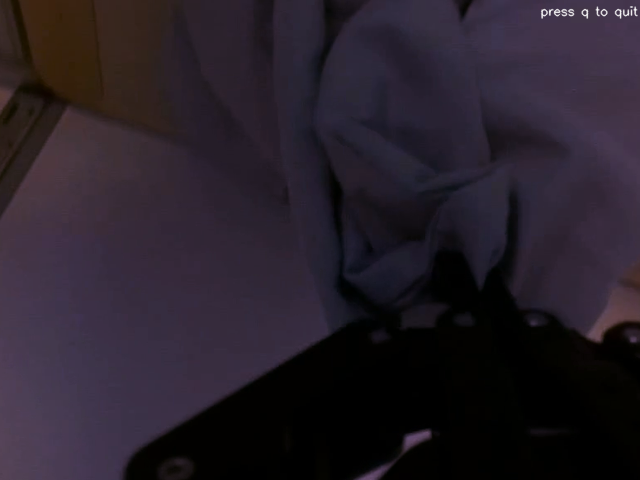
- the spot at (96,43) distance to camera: 431 millimetres
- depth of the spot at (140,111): 490 millimetres
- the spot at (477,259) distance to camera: 153 millimetres
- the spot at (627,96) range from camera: 166 millimetres
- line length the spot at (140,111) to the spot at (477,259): 398 millimetres
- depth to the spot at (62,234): 466 millimetres
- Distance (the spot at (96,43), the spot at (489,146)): 352 millimetres
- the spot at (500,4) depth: 163 millimetres
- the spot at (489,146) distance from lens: 166 millimetres
